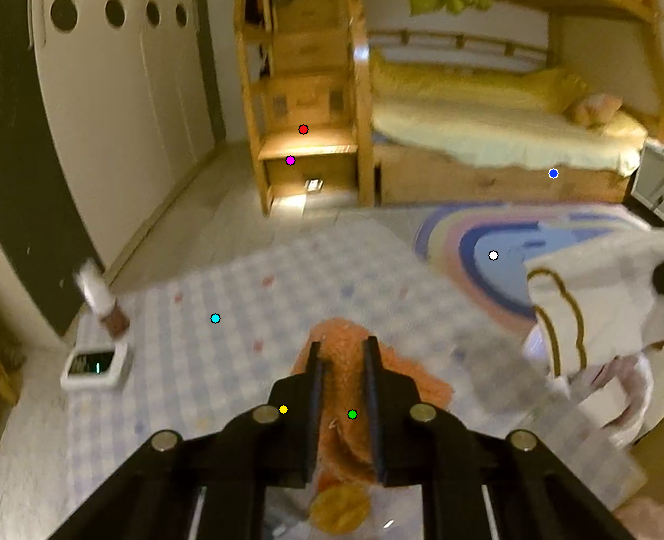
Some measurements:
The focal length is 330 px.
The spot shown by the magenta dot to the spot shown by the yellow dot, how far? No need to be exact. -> 1.44 meters
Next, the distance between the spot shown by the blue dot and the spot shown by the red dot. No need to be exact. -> 1.22 meters
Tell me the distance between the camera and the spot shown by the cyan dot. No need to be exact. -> 0.34 meters
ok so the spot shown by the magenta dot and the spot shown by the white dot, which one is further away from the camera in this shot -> The spot shown by the magenta dot
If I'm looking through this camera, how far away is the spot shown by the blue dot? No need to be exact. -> 1.23 meters
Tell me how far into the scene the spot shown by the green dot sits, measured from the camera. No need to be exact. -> 0.10 meters
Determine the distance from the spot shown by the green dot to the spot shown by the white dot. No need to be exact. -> 1.11 meters
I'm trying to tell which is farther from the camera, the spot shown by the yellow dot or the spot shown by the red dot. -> The spot shown by the red dot
